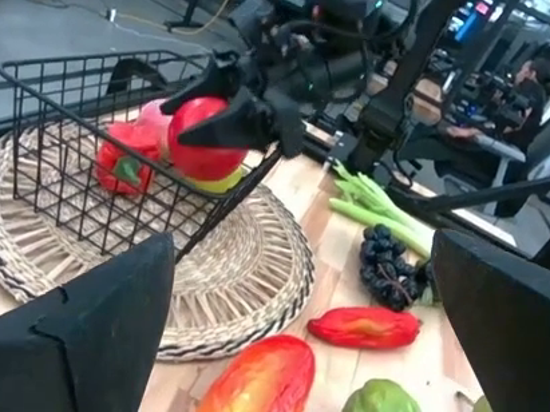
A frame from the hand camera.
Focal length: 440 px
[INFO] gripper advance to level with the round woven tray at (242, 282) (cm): 28.1
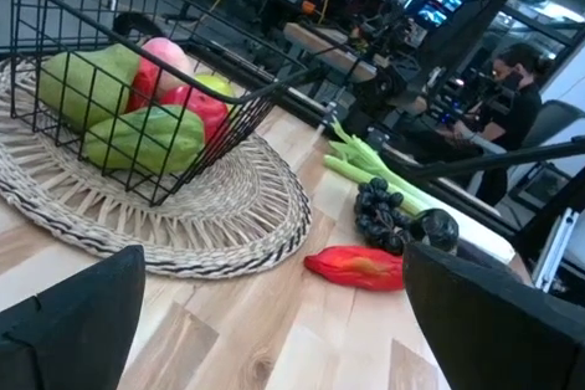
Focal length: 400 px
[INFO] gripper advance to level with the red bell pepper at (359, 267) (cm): 23.8
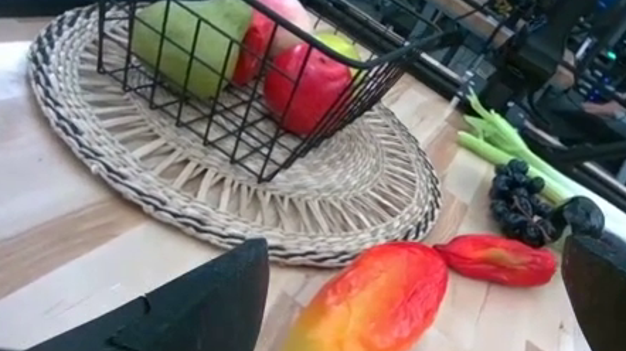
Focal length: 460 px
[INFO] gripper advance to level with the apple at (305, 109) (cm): 29.6
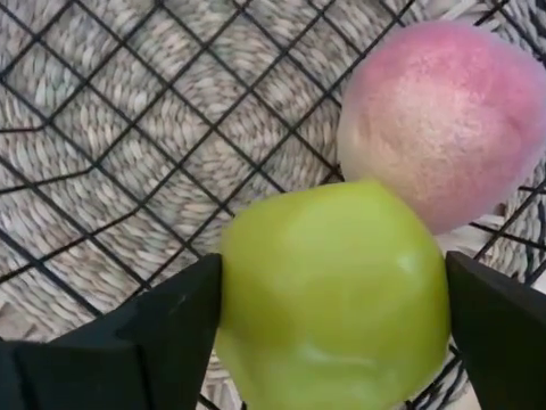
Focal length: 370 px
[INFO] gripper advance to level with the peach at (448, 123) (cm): 3.1
